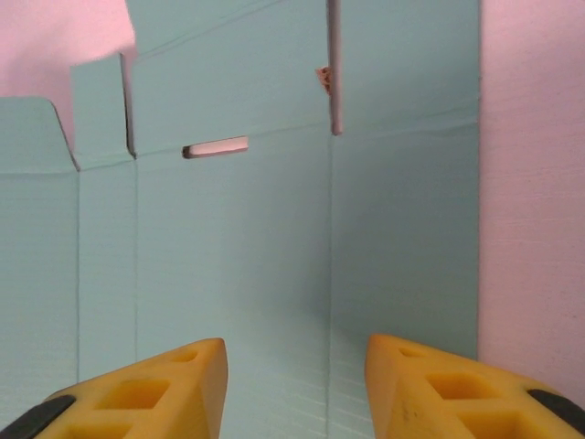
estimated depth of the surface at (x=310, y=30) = 10 cm
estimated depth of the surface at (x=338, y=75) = 10 cm
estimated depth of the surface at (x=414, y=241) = 8 cm
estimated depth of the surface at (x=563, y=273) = 7 cm
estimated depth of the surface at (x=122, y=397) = 7 cm
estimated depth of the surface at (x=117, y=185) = 16 cm
